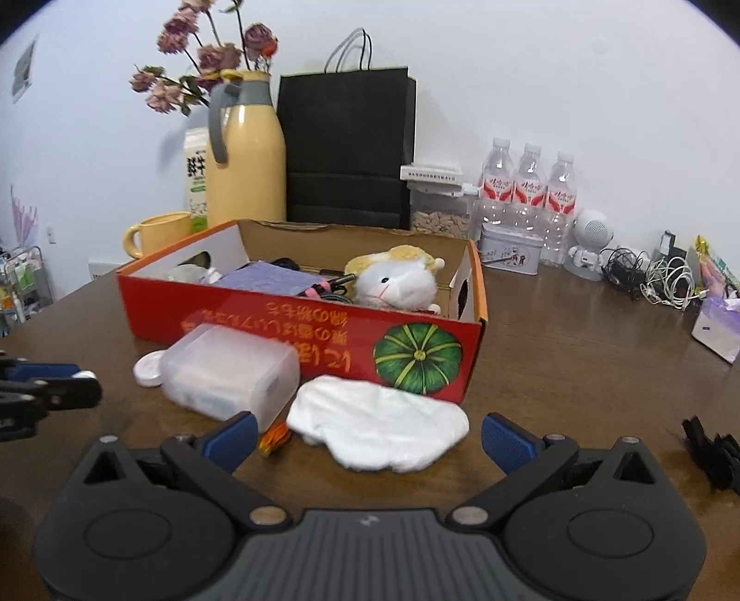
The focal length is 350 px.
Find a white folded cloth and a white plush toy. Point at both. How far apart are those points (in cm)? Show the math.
White folded cloth: at (379, 421), depth ≈ 20.7 cm
White plush toy: at (398, 282), depth ≈ 27.7 cm
Gap in the image plane ≈ 9.7 cm
Depth gap = 27.7 - 20.7 = 7.0 cm
Distance = sqrt(gap in the image plane^2 + depth gap^2) = sqrt(9.7^2 + 7.0^2) = 12.0 cm
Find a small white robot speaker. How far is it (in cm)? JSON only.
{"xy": [590, 245], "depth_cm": 53.9}
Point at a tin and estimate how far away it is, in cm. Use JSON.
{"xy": [509, 252], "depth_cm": 51.8}
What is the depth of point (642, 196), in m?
0.501
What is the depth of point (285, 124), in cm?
53.8
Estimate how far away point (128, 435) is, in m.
0.189
